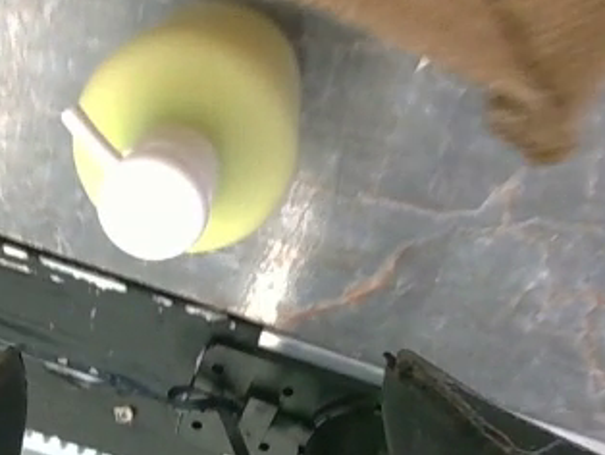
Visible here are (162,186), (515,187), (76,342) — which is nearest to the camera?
(162,186)

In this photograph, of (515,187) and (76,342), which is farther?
(76,342)

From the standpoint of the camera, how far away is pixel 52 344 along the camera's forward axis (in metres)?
0.41

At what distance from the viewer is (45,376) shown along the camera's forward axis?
0.41 m

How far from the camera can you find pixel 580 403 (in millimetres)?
416

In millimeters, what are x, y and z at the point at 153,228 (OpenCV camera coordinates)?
(-40, 0, 201)

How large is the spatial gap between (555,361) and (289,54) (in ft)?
0.71

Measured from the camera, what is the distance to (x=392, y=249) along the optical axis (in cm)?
38.5

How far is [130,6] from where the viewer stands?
34.2cm

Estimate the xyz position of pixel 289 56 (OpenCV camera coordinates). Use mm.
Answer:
(-6, -69, 313)

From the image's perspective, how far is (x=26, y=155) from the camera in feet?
1.20

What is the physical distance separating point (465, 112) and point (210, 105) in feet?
0.53

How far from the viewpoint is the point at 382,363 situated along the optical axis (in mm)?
409

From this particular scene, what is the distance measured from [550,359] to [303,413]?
0.13 m

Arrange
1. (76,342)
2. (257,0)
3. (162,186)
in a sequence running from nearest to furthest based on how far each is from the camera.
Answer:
(162,186) → (257,0) → (76,342)

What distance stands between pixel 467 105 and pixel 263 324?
15.0 cm

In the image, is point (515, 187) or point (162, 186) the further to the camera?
point (515, 187)

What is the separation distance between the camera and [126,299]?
395mm

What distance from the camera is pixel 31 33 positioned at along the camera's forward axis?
1.134 feet

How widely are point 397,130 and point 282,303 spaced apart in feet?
0.35

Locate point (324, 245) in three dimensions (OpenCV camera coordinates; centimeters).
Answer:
(1.0, 1.0, 38.4)

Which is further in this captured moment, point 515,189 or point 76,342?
point 76,342
